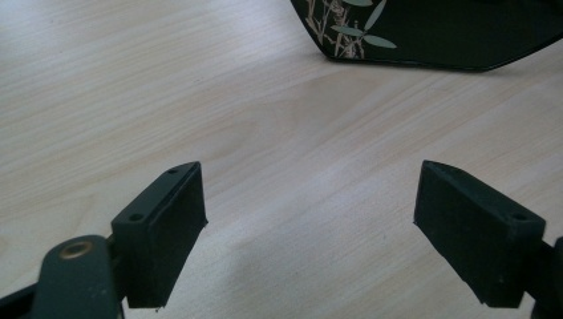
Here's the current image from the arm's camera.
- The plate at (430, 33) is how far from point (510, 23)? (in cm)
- About 3.9 cm.
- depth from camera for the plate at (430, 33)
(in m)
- About 0.166 m.
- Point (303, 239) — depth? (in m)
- About 0.138 m.
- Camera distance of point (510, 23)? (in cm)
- About 15.4 cm.
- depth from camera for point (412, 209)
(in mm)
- About 143 mm.
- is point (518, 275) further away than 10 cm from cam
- No.
